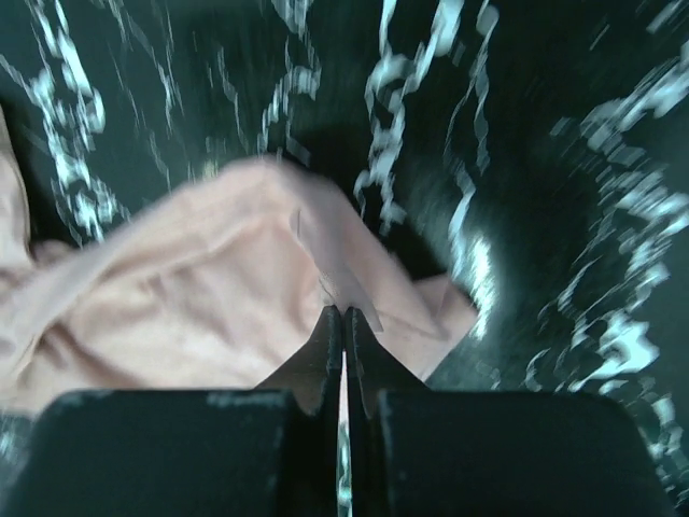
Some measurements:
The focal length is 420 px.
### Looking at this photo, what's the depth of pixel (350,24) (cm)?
The camera is 20.1 cm from pixel (350,24).

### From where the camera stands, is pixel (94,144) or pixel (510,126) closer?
Pixel (510,126) is nearer.

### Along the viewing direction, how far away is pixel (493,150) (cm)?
The camera is 20.7 cm from pixel (493,150).

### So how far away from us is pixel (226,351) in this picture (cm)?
Approximately 28.4 cm.

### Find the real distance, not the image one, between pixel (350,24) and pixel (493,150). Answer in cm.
Approximately 9.2 cm.

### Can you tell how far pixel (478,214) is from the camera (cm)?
Estimated at 22.3 cm.

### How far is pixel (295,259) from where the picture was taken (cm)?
Somewhere near 24.4 cm.

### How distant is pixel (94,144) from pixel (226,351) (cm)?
Around 16.1 cm, point to point.

